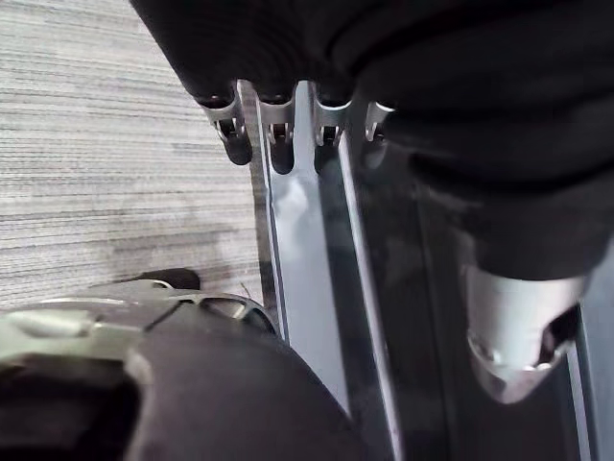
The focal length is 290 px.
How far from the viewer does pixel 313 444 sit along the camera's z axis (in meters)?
0.102

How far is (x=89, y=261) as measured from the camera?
0.494 meters

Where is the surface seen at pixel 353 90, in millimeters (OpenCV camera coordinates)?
(14, -55, 107)

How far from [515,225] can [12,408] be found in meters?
0.147

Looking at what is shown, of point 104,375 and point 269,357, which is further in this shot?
point 269,357

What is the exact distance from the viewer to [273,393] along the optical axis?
0.359 ft

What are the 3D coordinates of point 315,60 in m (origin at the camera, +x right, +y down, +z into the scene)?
(0.000, -0.046, 0.074)

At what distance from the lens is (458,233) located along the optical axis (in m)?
0.076

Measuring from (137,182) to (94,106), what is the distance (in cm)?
15.4

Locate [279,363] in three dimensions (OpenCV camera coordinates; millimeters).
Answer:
(-16, 54, 127)

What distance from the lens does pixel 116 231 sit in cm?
51.2

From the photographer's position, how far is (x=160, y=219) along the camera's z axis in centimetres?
54.1

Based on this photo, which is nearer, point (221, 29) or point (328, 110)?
point (221, 29)

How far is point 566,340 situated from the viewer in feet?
0.263

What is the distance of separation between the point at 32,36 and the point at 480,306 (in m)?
0.779

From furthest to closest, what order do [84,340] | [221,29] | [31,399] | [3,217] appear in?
1. [3,217]
2. [84,340]
3. [31,399]
4. [221,29]

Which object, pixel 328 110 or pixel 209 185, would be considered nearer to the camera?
pixel 328 110

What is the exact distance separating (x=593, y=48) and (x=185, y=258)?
0.587 m

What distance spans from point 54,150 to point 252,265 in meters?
0.390

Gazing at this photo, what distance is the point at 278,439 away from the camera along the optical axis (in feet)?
0.317

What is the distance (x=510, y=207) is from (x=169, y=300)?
0.180m

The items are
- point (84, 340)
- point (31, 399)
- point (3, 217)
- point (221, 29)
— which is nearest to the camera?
point (221, 29)

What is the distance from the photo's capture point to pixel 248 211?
607mm
